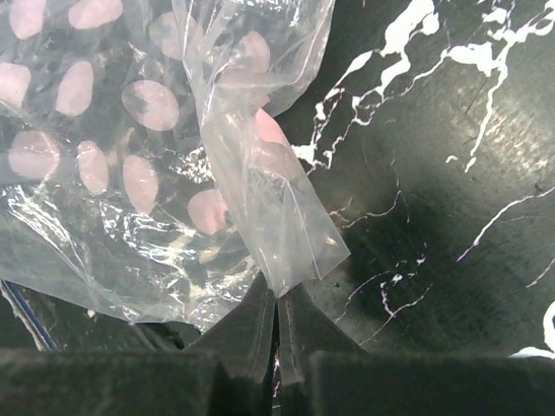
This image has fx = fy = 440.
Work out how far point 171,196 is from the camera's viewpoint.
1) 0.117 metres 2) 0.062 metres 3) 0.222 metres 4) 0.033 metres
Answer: 3
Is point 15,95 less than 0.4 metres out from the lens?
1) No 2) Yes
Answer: 2
